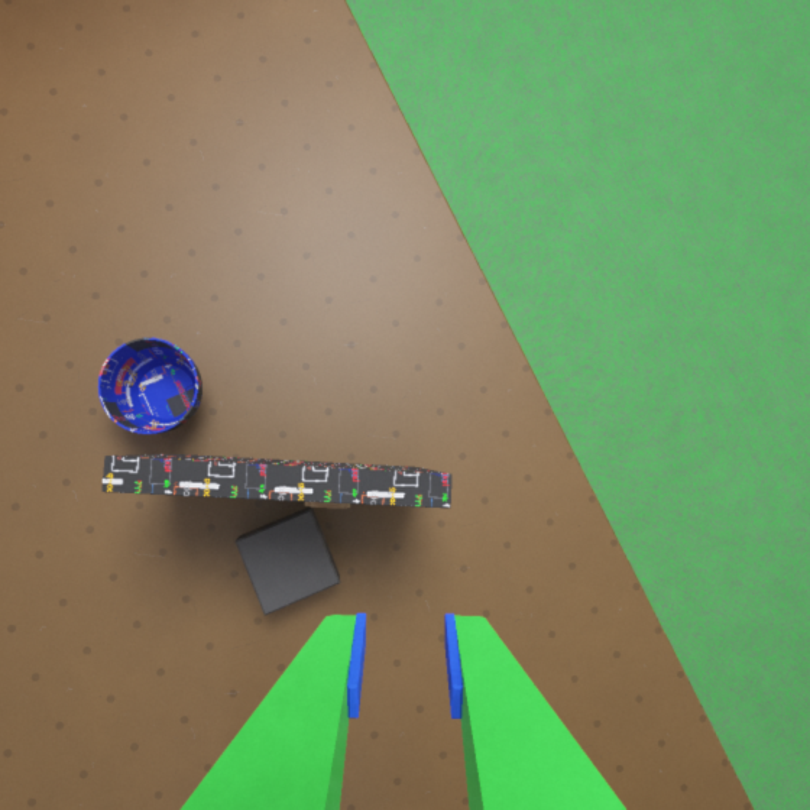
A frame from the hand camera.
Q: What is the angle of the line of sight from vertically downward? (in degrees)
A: 7°
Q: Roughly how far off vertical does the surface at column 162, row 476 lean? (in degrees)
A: 90°
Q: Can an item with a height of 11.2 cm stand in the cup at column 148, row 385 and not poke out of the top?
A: nope
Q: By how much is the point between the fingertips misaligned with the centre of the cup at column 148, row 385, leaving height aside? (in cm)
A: 16.8 cm
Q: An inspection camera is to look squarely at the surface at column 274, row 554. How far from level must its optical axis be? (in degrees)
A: 90°
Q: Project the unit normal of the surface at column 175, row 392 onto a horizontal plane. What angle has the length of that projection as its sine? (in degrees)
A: 0°
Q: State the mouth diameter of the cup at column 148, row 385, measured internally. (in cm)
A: 6.7 cm
